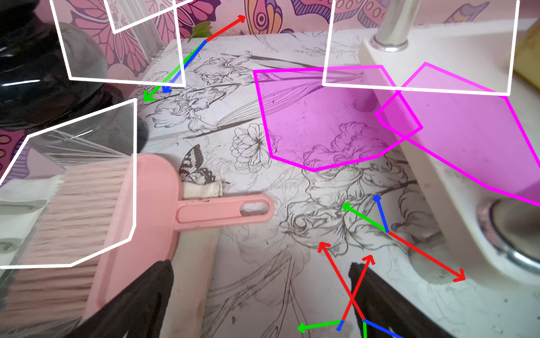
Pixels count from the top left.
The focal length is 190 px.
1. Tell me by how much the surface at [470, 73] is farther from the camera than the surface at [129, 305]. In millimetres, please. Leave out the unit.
68
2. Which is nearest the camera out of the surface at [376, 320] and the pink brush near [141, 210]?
surface at [376, 320]
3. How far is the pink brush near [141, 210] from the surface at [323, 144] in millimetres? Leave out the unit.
177
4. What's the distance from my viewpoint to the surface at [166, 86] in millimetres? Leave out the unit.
282
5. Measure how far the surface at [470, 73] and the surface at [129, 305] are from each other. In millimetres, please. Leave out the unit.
231
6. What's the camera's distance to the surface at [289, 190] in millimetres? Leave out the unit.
171
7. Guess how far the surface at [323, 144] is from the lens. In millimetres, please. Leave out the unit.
195
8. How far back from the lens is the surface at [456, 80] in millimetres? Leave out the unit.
131
